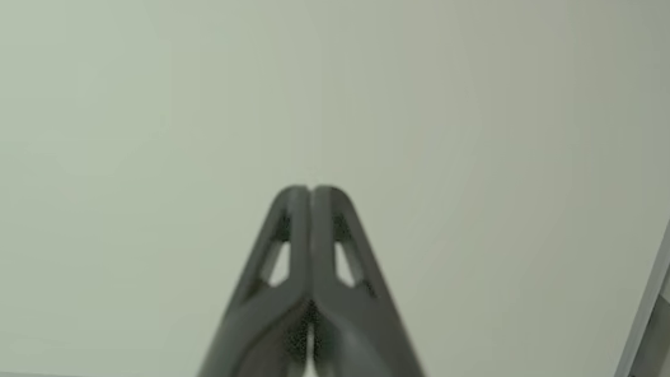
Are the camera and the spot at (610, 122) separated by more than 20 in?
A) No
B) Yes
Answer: B
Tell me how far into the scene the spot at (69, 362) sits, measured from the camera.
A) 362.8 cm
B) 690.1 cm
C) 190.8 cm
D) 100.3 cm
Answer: D
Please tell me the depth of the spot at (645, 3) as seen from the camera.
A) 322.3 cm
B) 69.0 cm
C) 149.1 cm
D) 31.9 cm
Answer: B
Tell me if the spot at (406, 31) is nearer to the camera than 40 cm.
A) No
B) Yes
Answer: A
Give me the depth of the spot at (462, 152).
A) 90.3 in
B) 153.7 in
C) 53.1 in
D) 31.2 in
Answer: D
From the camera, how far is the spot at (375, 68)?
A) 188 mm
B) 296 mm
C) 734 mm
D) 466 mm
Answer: C
